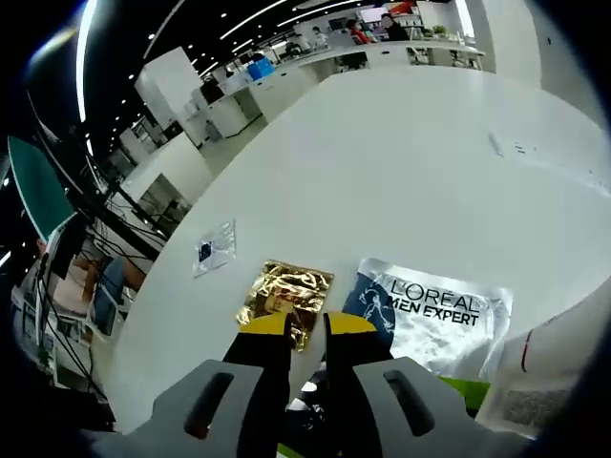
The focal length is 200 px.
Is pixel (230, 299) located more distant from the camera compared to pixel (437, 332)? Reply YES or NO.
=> YES
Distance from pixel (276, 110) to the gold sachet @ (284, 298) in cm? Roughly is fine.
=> 283 cm
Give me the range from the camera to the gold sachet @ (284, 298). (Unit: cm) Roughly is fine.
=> 15 cm
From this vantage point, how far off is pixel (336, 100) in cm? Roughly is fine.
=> 39 cm
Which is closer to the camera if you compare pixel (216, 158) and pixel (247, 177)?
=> pixel (247, 177)
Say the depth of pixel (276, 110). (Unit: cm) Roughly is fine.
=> 243 cm
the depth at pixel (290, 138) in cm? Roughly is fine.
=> 33 cm
